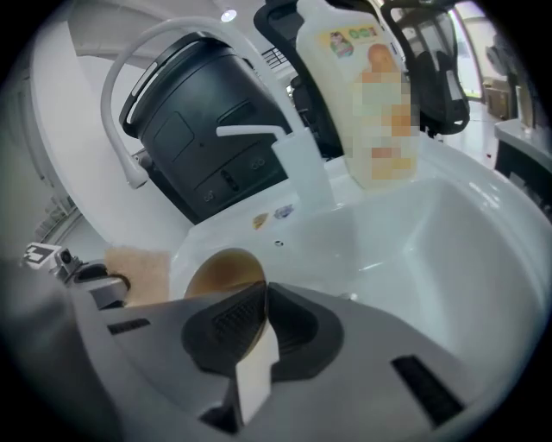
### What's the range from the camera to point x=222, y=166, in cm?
Around 40.8 centimeters.

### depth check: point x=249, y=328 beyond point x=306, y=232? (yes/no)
No.

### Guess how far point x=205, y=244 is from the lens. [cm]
Around 33.4 centimeters.

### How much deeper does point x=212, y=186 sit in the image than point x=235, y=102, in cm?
Around 15.2 centimeters.

